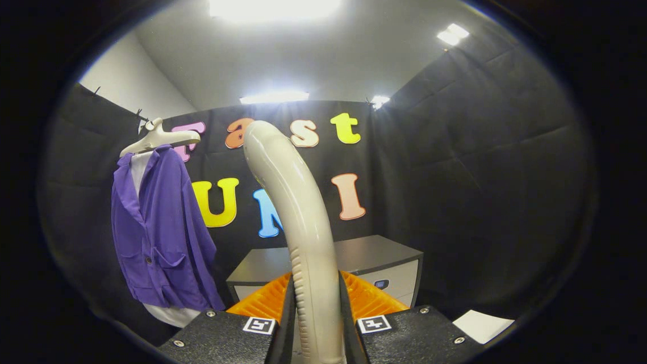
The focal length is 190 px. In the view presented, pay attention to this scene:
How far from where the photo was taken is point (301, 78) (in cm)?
241.9

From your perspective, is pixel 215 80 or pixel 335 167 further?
pixel 215 80

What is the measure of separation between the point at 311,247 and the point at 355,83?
125.15 inches

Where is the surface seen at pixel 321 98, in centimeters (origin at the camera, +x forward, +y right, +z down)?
(305.5, -1.6, -173.2)

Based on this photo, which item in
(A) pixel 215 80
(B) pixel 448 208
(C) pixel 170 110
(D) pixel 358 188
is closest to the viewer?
(B) pixel 448 208

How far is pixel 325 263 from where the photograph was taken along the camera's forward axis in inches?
4.35

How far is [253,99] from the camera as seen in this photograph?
279.6 cm

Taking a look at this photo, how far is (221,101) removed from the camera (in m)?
2.648

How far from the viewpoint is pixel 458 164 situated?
593 millimetres

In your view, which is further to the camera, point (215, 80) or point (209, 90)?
point (209, 90)

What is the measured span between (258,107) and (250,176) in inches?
22.86

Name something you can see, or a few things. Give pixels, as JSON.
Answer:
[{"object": "pale hanger", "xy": [158, 138]}]

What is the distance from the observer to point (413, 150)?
0.837 m

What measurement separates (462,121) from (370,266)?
68.3 centimetres

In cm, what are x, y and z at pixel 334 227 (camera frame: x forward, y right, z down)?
(99.6, 6.1, 28.6)

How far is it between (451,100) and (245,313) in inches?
35.40

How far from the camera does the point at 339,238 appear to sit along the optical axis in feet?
3.221

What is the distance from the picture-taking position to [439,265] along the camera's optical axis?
63.4cm
